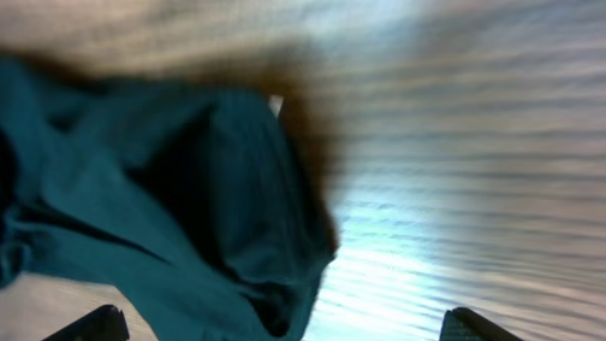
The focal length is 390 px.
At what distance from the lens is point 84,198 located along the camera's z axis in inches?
7.33

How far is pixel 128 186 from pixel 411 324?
0.536 feet

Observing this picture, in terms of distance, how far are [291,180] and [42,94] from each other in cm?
14.4

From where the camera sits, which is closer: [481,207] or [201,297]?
[481,207]

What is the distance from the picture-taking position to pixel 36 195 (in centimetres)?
23.5

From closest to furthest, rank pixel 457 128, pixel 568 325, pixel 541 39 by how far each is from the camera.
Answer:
pixel 541 39 < pixel 457 128 < pixel 568 325

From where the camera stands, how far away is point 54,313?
316 millimetres

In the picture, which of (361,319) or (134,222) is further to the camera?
(361,319)

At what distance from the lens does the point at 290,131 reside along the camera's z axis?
18.6 cm

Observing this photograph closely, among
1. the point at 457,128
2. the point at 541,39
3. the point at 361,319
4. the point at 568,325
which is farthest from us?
the point at 361,319

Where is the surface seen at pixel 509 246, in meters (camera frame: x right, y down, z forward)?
(0.093, 0.034, 0.178)

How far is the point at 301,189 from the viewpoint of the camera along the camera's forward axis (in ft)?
0.606

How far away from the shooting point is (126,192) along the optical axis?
17.5 cm

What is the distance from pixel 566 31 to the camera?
141 millimetres

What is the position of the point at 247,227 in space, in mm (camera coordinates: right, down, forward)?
(-25, 26, 176)

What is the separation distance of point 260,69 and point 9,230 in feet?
0.703

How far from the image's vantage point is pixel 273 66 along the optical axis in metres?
0.175

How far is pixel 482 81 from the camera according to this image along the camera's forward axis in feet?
0.506

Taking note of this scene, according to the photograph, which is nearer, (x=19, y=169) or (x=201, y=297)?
(x=201, y=297)

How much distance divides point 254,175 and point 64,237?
0.496 ft

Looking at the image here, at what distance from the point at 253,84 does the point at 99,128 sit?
0.245 feet

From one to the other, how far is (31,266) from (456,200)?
0.969ft

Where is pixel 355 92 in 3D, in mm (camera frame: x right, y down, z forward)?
(22, -33, 170)
